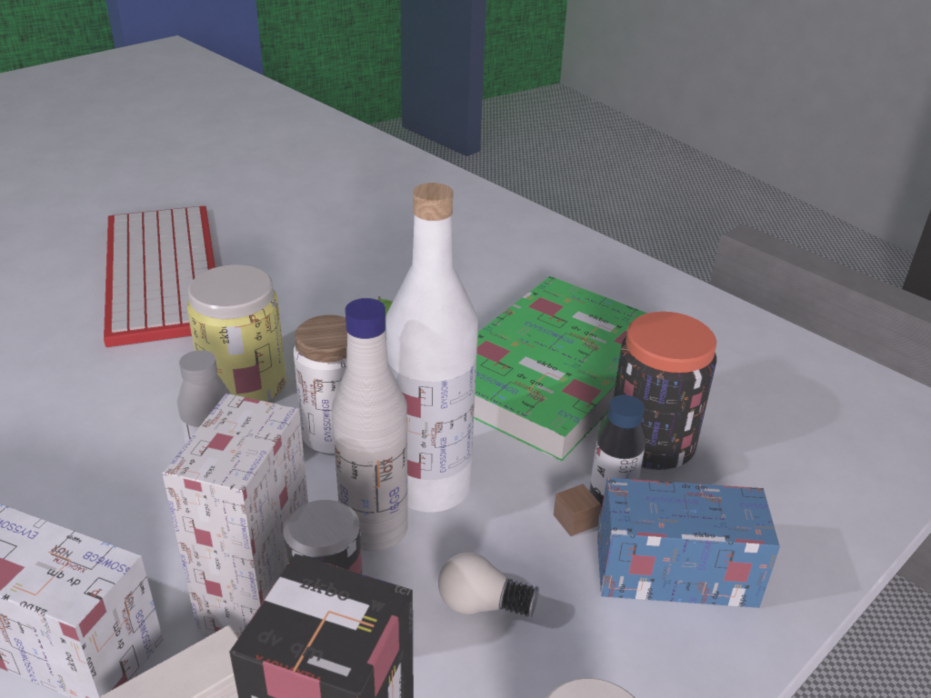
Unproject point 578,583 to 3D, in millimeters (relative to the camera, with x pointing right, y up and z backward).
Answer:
(95, -197, -771)

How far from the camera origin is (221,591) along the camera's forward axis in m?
0.68

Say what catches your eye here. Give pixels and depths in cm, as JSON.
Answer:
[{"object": "box", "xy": [235, 506], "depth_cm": 61.9}, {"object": "jar", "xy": [668, 383], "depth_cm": 81.8}]

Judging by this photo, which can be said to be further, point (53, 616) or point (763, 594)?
point (763, 594)

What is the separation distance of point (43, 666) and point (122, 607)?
0.246 ft

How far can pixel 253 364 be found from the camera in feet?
2.99

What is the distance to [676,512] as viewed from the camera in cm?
73.8

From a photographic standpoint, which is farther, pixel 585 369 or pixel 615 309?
pixel 615 309

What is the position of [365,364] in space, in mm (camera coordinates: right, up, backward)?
(-75, -12, -694)

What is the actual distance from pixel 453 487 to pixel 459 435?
5.9 centimetres

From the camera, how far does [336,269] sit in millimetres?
1173

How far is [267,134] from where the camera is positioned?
1516mm

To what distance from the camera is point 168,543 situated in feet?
2.60

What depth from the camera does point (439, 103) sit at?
3697mm

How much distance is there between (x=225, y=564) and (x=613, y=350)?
49.4 centimetres

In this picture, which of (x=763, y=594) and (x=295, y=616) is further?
(x=763, y=594)

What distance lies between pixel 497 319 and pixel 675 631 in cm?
41.7

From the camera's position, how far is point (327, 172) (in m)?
1.41
